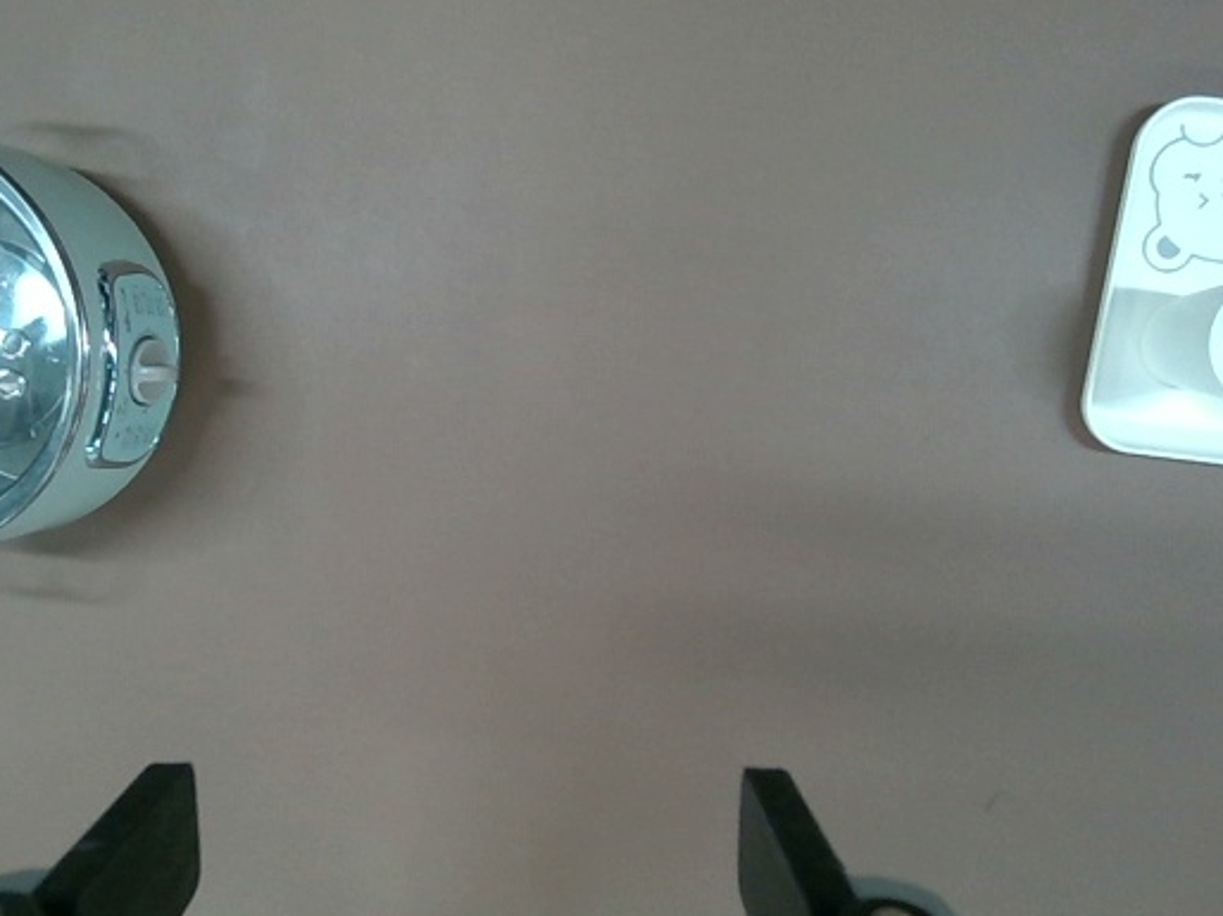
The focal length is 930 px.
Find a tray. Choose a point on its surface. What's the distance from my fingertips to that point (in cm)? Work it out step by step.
Where the fingertips would meet: pixel (468, 818), depth ≈ 16.4 cm
Tray: pixel (1162, 427), depth ≈ 58.6 cm
Forward = object depth − fingertip depth = 58.6 − 16.4 = 42.2 cm
Right of the fingertips ≈ 41.8 cm
Down from the fingertips ≈ -8.9 cm
Distance = √(forward² + right² + down²) = √(42.2² + 41.8² + (-8.9)²) = 60.1 cm
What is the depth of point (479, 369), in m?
0.62
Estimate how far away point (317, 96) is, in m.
0.60
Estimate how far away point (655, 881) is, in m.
0.65
